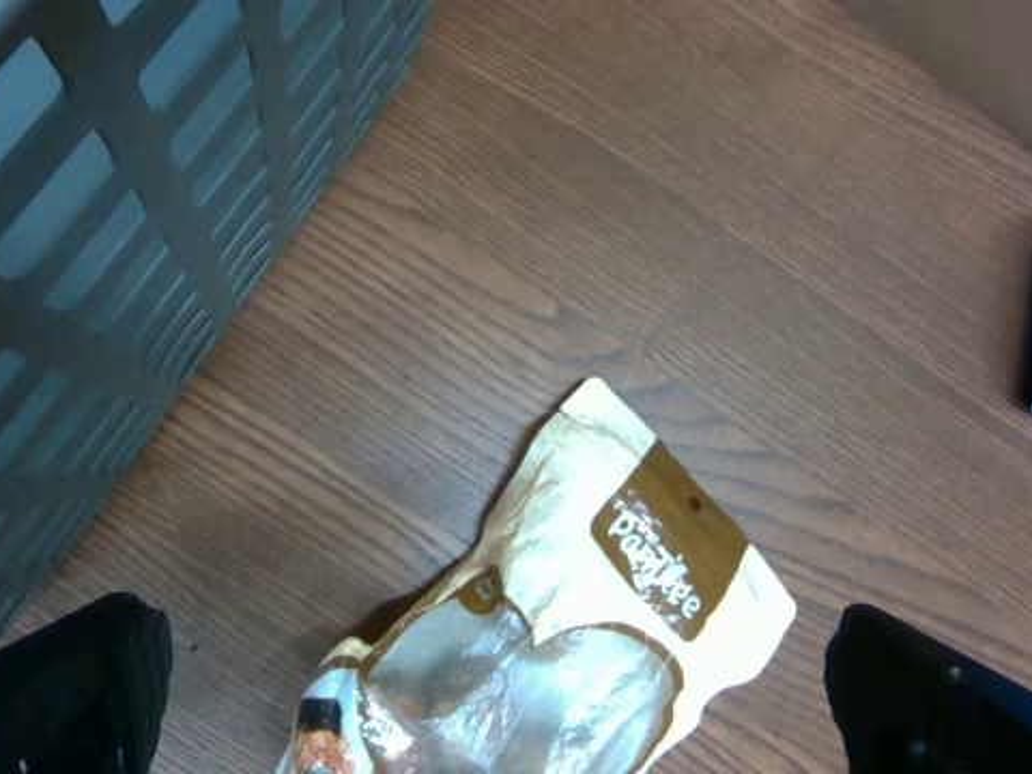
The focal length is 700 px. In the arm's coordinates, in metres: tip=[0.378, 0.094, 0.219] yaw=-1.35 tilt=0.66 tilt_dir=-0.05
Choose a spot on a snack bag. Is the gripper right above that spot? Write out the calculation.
Snack bag: pixel (611, 609)
Where the gripper would land: (387, 550)
Error right in the picture ≈ 0.092 m
Error up in the picture ≈ -0.024 m
Picture right, in the arm's axes = (cos(yaw), sin(yaw)) = (cos(-1.35), sin(-1.35)) = (0.219, -0.976)
Picture up, in the arm's axes = (-sin(yaw), cos(yaw)) = (0.976, 0.219)
Move = error right * picture right + error up * picture up = 0.092 * (0.219, -0.976) + (-0.024) * (0.976, 0.219) = (-0.003, -0.095) m
Goal = tip + move = (0.378, 0.094) + (-0.003, -0.095) = (0.375, -0.001) m
Distance to move = sqrt((-0.003)^2 + (-0.095)^2) = 0.095 m
Lined up (within 0.02 m)? 0.095 >= 0.02, so no
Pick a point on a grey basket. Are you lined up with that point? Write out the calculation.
Grey basket: pixel (76, 151)
Where the gripper would land: (387, 550)
Error right in the picture ≈ -0.065 m
Error up in the picture ≈ 0.072 m
Picture right, in the arm's axes = (cos(yaw), sin(yaw)) = (cos(-1.35), sin(-1.35)) = (0.219, -0.976)
Picture up, in the arm's axes = (-sin(yaw), cos(yaw)) = (0.976, 0.219)
Move = error right * picture right + error up * picture up = -0.065 * (0.219, -0.976) + 0.072 * (0.976, 0.219) = (0.056, 0.079) m
Goal = tip + move = (0.378, 0.094) + (0.056, 0.079) = (0.434, 0.173) m
Distance to move = sqrt(0.056^2 + 0.079^2) = 0.097 m
Lined up (within 0.02 m)? 0.097 >= 0.02, so no
